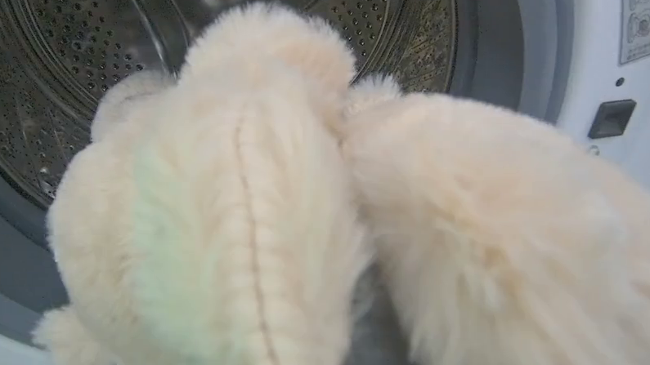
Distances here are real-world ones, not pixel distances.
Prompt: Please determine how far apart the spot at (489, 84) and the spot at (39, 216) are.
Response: Best guess: 30 centimeters.

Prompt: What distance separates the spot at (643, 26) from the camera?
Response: Approximately 20 centimeters.

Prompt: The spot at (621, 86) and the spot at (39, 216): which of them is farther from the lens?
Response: the spot at (39, 216)

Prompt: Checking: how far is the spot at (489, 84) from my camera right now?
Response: 24 centimeters.

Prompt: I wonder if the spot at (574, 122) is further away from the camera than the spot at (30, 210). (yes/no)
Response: no

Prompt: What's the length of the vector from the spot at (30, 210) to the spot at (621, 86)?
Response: Just about 37 centimeters.

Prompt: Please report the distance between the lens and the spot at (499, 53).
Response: Roughly 21 centimeters.

